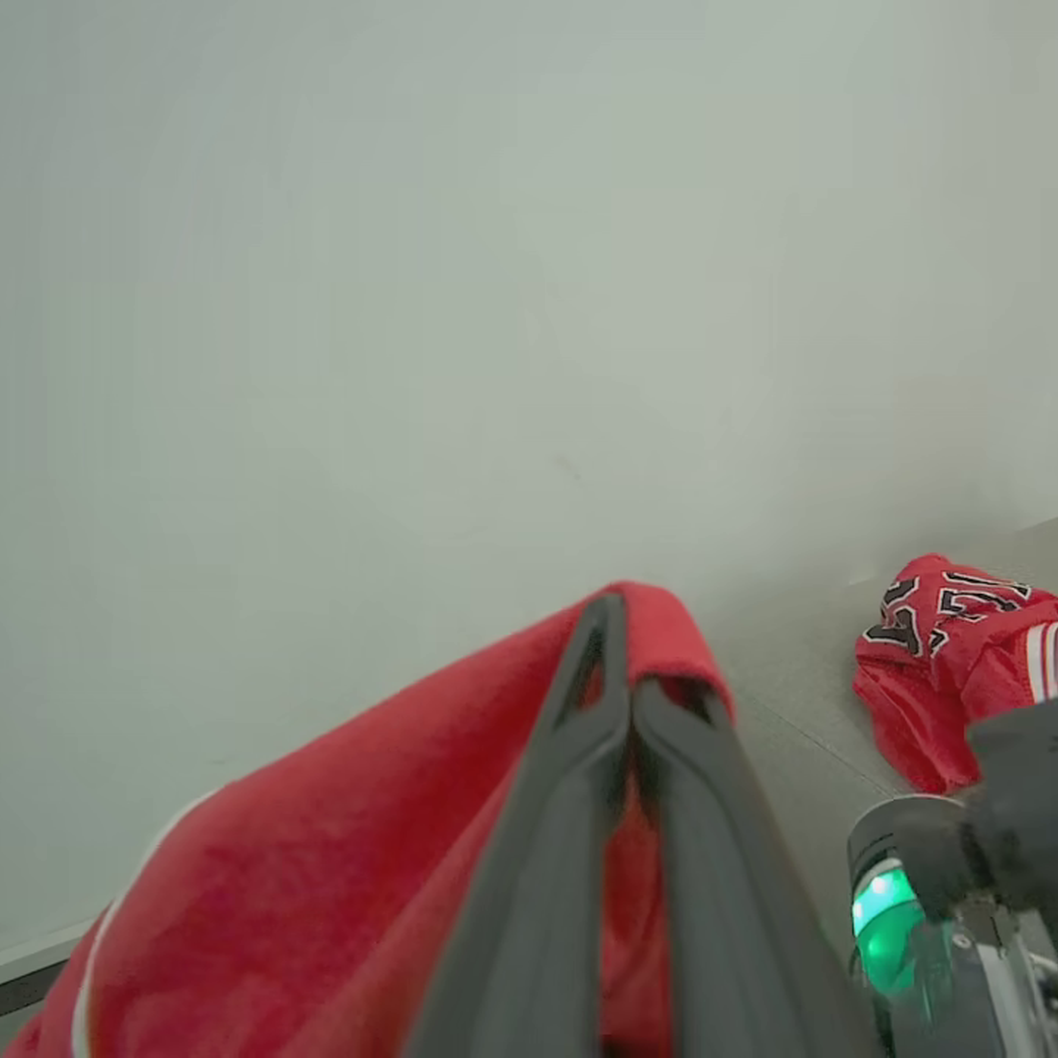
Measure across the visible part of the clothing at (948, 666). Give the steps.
Physical span ≈ 15.7 cm
Edges: (874, 728), (1042, 589)
Span in the image = √((1042 − 874)² + (728 − 589)²) = 218 px
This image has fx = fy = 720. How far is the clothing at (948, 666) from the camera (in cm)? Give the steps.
Distance = focal length × physical span / span in the image = 720 × 15.7 / 218 = 51.9 cm
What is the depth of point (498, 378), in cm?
66.5
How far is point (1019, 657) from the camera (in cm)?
47.6
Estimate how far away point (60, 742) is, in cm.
55.2
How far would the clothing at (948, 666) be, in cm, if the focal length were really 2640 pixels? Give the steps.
Distance = focal length × physical span / span in the image = 2640 × 15.7 / 218 = 190.1 cm
